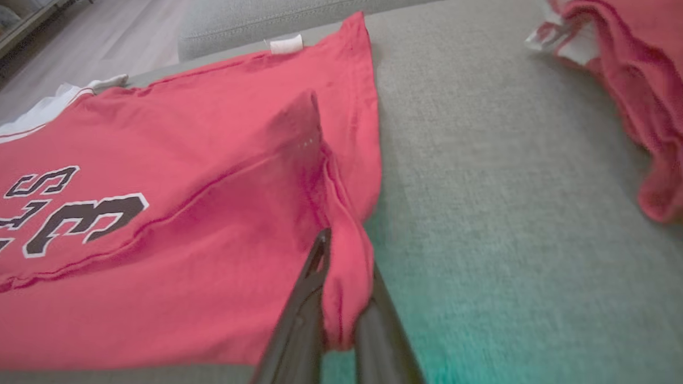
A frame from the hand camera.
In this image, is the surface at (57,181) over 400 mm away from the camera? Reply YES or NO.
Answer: NO.
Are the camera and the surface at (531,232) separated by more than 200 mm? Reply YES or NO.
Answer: NO.
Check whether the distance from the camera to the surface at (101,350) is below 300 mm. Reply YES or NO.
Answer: YES.
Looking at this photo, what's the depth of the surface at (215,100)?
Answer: 210 mm.
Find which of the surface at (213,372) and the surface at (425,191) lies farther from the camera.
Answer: The surface at (425,191).
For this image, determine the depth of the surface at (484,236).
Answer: 117 mm.
